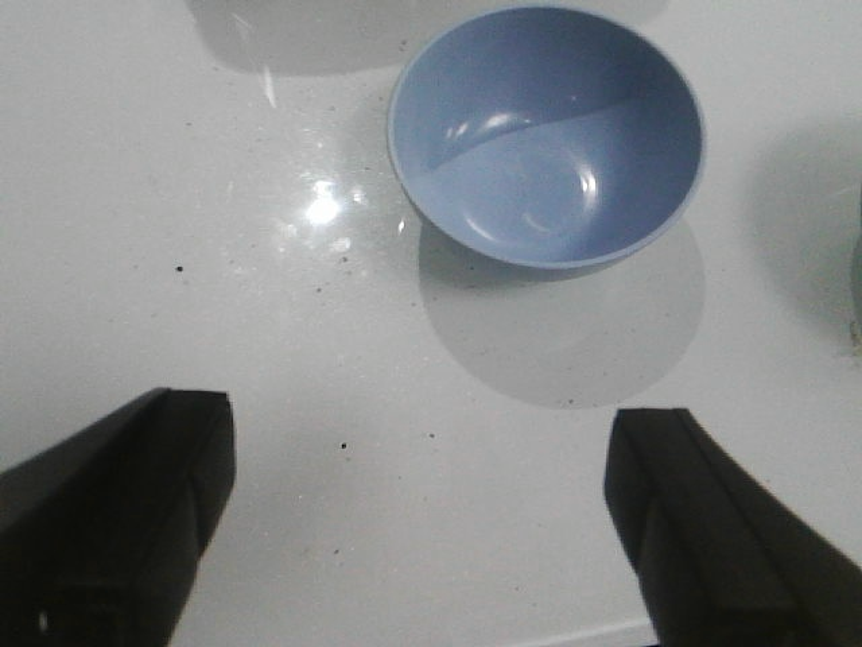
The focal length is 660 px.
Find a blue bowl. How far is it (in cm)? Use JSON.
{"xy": [546, 128], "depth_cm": 33.7}
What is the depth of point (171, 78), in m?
0.362
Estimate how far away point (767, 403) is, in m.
0.292
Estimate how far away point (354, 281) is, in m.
0.315
